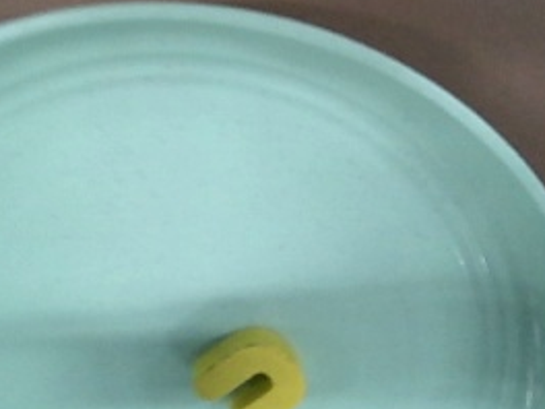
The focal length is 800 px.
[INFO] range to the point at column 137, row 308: 7.7 inches
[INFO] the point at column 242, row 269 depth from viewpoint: 7.6 inches
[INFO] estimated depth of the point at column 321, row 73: 6.5 inches
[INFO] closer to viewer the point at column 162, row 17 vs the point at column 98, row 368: the point at column 162, row 17
